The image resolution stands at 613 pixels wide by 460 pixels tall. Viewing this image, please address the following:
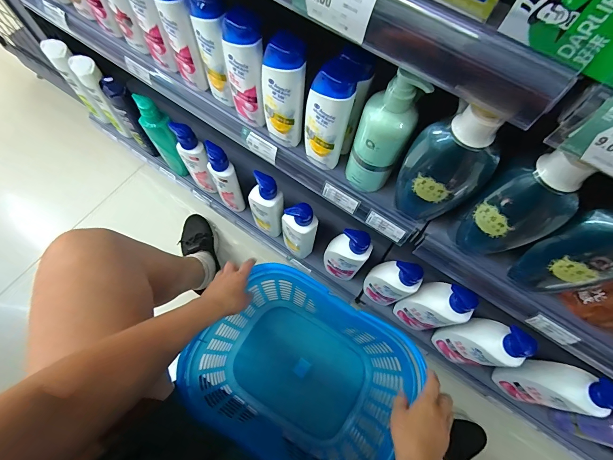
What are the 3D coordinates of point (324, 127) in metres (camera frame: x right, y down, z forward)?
(0.023, -0.132, 0.406)

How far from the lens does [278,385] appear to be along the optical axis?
79.5cm

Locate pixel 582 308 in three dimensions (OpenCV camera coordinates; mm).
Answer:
(362, 103, 413)

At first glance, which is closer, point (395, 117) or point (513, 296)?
point (395, 117)

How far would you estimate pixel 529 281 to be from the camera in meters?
0.430

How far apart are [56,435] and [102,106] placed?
72.2 centimetres

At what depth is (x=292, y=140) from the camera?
0.483 metres

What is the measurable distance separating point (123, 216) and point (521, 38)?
3.612ft

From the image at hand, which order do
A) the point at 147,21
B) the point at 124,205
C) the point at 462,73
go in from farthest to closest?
the point at 124,205
the point at 147,21
the point at 462,73

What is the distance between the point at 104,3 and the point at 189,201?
0.734 m

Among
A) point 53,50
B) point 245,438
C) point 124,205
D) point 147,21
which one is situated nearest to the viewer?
point 147,21

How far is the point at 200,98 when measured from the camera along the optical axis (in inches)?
21.44

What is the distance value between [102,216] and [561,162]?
1099mm

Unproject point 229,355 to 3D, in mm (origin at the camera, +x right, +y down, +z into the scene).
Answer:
(-190, 308, 777)

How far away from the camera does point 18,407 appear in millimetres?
257

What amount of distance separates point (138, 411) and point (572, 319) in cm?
58.7

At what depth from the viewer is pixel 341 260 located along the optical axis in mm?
642

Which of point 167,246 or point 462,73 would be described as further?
point 167,246

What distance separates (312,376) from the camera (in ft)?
2.665

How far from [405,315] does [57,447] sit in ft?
1.922

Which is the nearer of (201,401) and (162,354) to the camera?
(162,354)

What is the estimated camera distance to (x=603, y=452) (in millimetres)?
646

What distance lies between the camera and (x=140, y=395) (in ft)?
1.202
